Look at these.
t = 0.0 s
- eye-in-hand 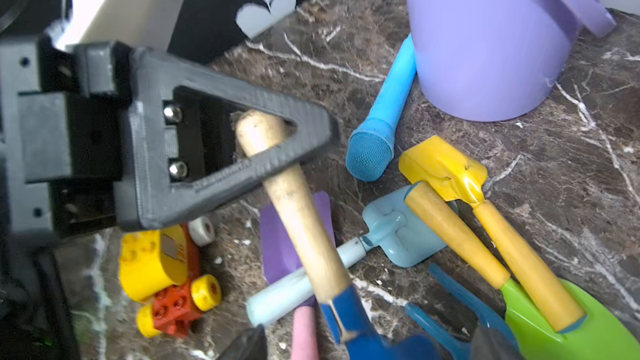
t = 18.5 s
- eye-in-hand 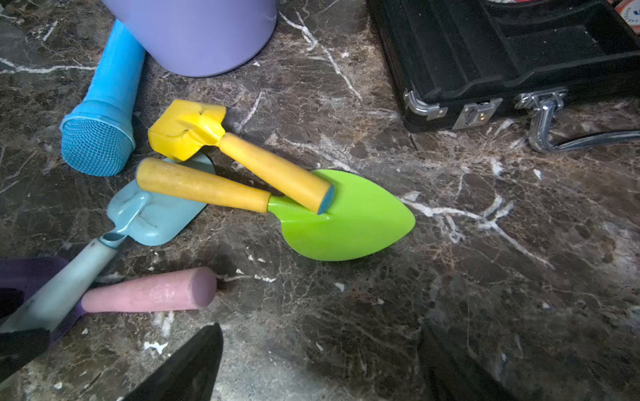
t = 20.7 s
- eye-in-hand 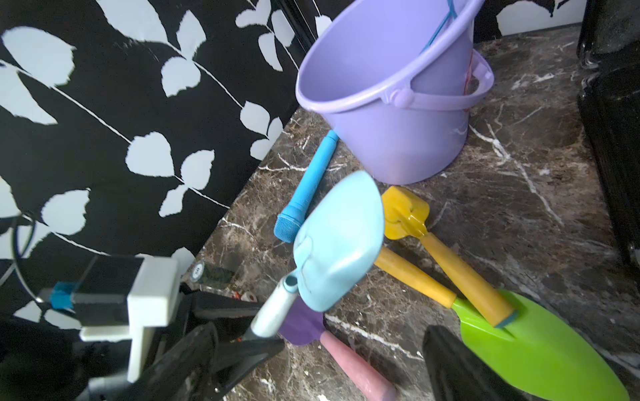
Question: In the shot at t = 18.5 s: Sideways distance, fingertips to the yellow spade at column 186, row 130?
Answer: Left by 4.6 inches

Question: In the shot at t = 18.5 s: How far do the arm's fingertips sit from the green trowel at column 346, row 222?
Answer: ~3.7 inches

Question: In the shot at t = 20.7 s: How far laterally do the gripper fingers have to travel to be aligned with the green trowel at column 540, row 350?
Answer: Right by 7.5 inches

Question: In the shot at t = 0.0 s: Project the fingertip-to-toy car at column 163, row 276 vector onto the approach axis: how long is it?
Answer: ~4.7 inches

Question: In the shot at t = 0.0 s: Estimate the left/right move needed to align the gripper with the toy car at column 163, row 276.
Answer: Left by 6.4 inches

